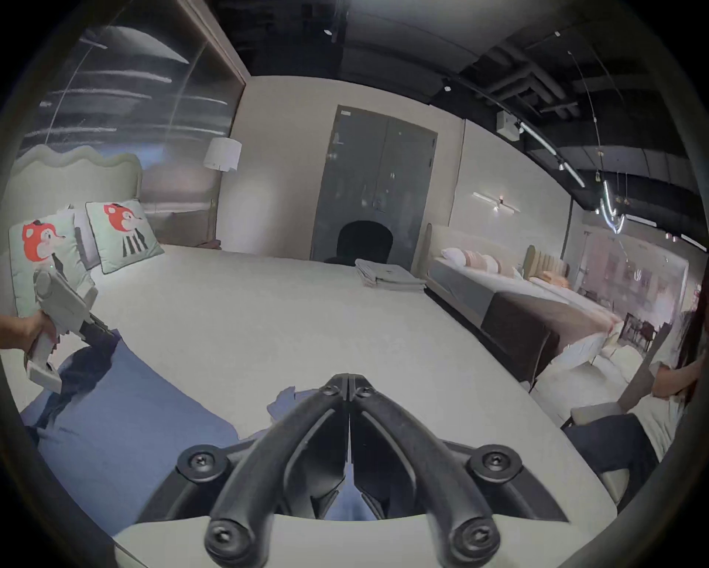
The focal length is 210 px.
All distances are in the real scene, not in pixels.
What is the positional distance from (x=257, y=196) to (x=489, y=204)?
3.456 metres

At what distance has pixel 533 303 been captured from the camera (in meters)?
1.272

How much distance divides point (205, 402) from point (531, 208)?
15.521 ft

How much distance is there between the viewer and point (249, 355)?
14.44 inches

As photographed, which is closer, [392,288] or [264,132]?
[392,288]

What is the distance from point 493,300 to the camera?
1.479 metres

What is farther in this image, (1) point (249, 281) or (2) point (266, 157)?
(2) point (266, 157)

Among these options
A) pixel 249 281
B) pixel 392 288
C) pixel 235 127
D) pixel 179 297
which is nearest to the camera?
pixel 179 297

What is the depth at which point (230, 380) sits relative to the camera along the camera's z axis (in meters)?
0.294

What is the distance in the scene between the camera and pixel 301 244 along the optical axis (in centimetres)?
266.4

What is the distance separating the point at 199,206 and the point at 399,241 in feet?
8.596

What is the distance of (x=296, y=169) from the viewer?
2.336m

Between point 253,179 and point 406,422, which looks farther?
point 253,179

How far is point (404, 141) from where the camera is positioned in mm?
2372

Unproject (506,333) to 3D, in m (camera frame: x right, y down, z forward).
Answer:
(1.127, 0.356, 1.266)

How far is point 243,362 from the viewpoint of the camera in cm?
34.2

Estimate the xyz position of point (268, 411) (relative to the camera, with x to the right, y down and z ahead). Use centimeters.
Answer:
(-12.8, 18.8, 25.9)

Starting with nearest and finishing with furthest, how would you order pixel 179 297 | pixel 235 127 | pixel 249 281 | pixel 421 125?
pixel 179 297
pixel 249 281
pixel 235 127
pixel 421 125

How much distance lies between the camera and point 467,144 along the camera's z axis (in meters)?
2.428

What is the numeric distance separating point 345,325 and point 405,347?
0.546 feet

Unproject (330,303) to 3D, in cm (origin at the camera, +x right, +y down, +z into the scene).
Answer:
(-7.8, 5.8, 67.7)

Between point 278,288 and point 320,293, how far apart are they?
0.153 meters

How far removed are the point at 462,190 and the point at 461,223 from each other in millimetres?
504
